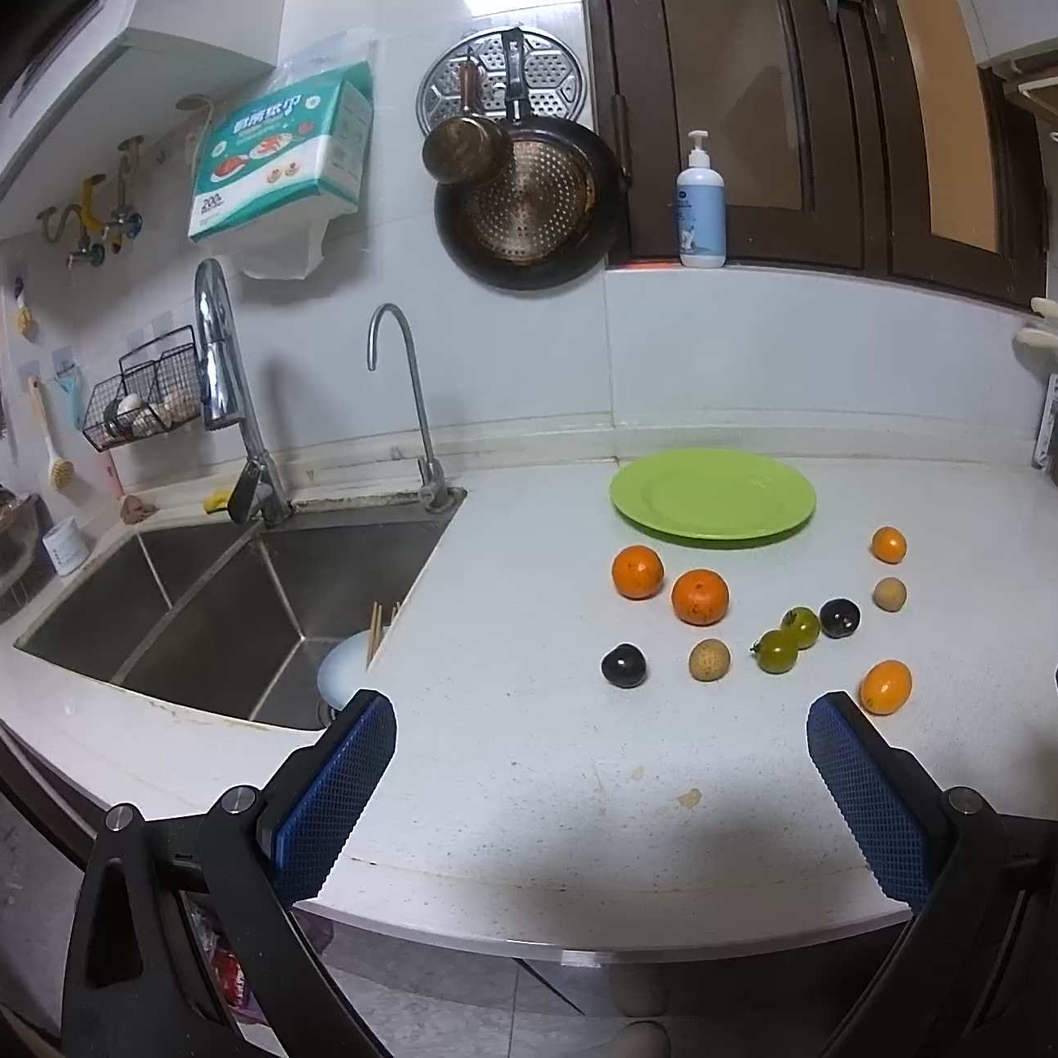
To get the blue-white bottle at (699,196) sharp after focusing on the dark round fruit at (622,666), would the focus have to move farther out?
1: no 2: yes

2

Pulling the green plate at (695,494) to centre it in the picture: is the leading edge its left or right side?
1: right 2: left

2

